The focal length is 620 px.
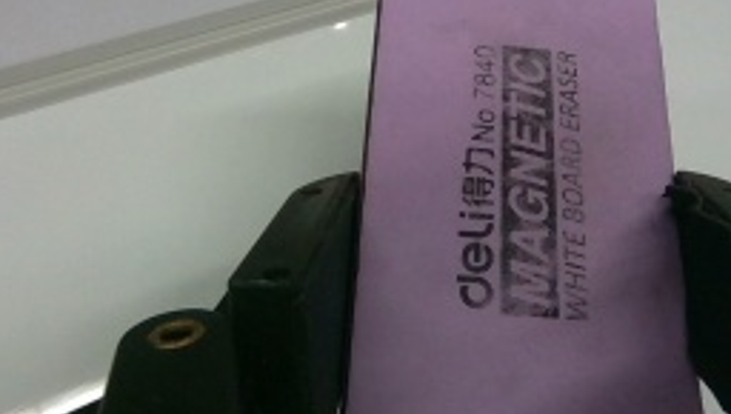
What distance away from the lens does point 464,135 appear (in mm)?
91

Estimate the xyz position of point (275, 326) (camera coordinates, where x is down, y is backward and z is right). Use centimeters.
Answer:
(1.3, -7.0, -1.0)

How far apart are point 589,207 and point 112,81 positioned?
16.2 centimetres

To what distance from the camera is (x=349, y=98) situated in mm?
196

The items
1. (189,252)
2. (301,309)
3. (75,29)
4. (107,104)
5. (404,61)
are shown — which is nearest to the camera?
(301,309)

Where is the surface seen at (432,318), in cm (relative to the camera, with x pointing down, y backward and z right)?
(1.5, -8.1, 0.9)

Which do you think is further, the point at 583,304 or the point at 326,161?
the point at 326,161

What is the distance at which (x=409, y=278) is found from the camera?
8.3 cm

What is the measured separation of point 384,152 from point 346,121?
0.104 m

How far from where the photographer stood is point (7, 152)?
0.189 metres

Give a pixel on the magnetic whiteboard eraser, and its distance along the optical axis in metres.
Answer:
(518, 244), 0.084 metres

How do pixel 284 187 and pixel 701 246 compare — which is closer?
pixel 701 246

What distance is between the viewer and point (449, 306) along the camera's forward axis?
3.20 inches

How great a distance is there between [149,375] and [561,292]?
5.1cm

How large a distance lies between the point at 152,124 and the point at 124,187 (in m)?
0.022

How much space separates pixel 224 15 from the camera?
21.3cm

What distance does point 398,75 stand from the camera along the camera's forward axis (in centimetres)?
9.5

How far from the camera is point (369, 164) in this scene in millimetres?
90
